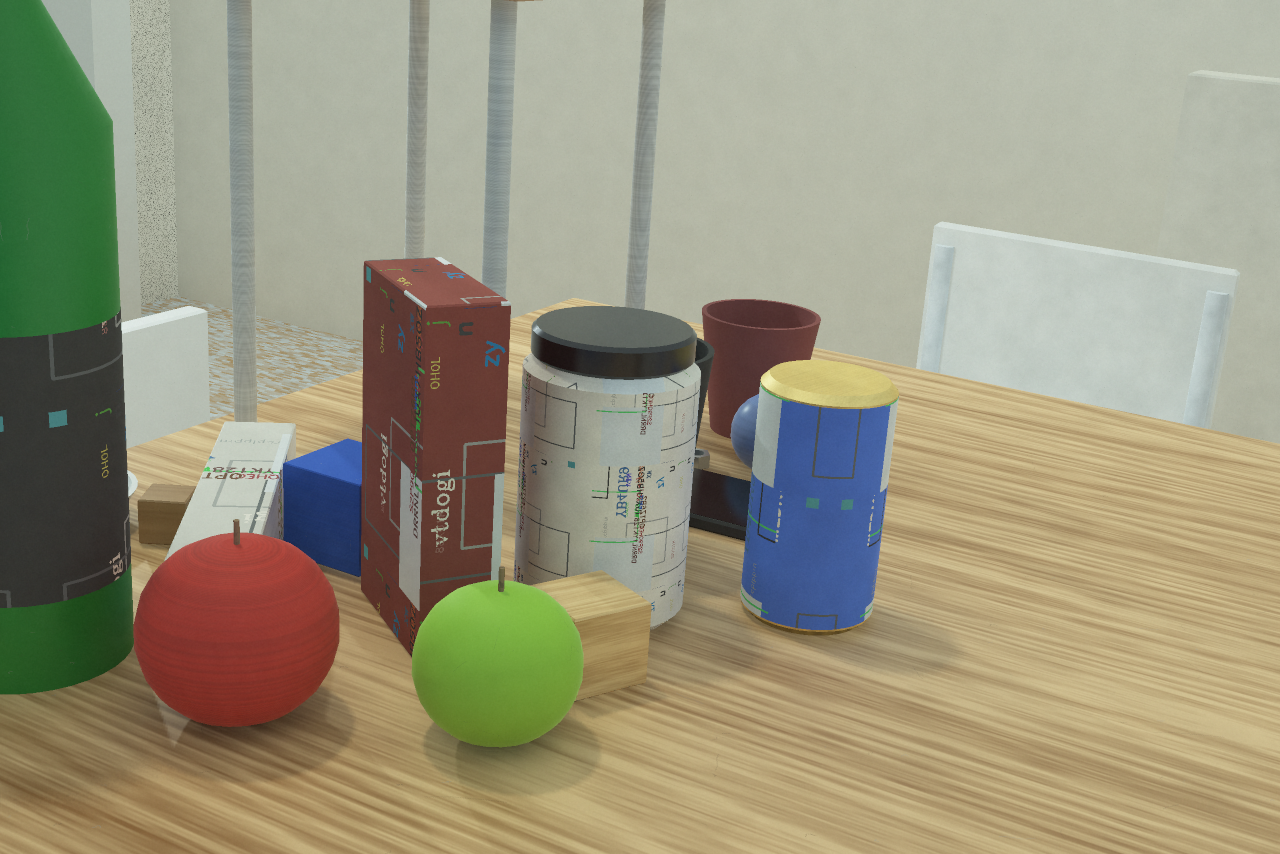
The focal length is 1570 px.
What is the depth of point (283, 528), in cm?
82.9
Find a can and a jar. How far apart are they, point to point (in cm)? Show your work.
Can: pixel (818, 495), depth ~ 73.3 cm
Jar: pixel (608, 451), depth ~ 70.6 cm
Gap in the image plane ~ 10.0 cm
Depth gap = 73.3 - 70.6 = 2.7 cm
Straight-line distance = sqrt(gap in the image plane**2 + depth gap**2) = sqrt(10.0**2 + 2.7**2) = 10.4 cm
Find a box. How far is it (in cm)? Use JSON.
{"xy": [430, 436], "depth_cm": 67.0}
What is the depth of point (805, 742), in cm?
66.3
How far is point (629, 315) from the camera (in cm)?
75.1
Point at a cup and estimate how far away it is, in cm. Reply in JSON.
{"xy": [751, 349], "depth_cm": 99.8}
